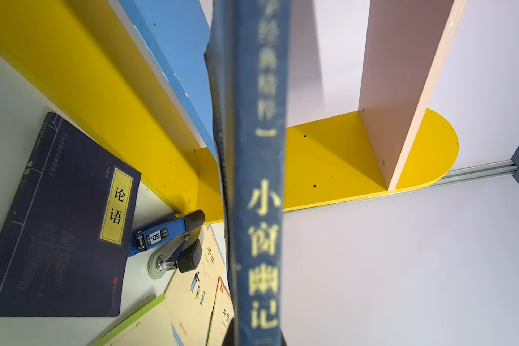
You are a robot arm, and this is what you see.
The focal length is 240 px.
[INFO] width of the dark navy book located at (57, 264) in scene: 14 centimeters
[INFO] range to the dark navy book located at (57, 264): 24 centimeters
